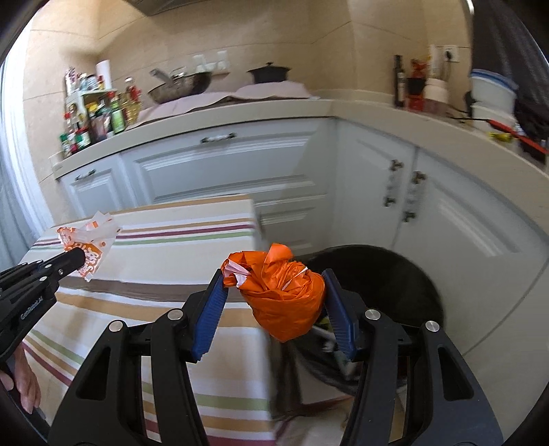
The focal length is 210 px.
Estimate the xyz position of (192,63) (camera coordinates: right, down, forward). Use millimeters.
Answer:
(-437, -832, 825)

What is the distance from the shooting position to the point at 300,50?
926 mm

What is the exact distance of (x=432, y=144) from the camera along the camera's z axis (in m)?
0.275

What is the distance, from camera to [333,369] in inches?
12.73

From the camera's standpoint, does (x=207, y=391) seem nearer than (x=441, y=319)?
Yes

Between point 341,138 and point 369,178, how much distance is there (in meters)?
0.213

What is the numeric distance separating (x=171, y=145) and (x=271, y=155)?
357 mm

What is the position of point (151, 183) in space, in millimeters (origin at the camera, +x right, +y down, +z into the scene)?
(-468, -143, 693)

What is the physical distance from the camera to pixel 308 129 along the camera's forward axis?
0.682 meters

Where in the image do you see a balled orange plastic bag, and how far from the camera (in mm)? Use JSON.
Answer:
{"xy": [285, 295], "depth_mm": 89}

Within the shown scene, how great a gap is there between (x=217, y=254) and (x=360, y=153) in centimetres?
51.3

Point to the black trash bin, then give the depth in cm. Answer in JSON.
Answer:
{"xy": [377, 274], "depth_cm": 38.2}

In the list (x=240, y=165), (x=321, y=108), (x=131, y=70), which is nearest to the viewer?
(x=321, y=108)

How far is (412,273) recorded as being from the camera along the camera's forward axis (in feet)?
1.057

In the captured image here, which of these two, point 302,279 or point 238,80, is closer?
point 302,279

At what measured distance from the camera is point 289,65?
0.977 meters

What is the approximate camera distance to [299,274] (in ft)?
0.326

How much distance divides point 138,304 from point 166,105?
2.611 ft

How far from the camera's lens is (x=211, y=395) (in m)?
0.132
